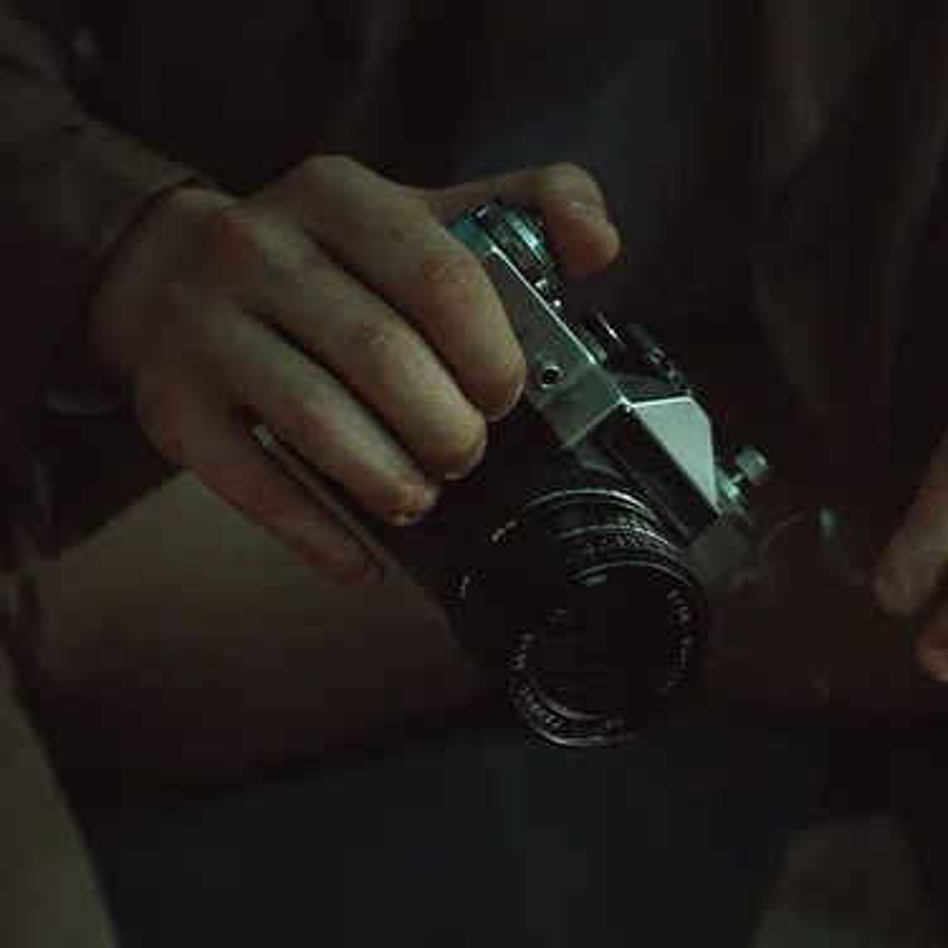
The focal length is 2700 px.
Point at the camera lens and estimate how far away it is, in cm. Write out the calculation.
Position in the image: (585, 610)
Edges: (552, 476), (615, 741)
Span in pixels = √((615 − 552)² + (741 − 476)²) = 272 px
Real span ≈ 7.3 cm
Distance = focal length × real span ÷ span in pixels = 2700 × 7.3 ÷ 272 = 72.5 cm
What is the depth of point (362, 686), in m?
0.852
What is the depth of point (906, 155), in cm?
86.8
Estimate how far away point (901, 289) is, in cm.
87.9
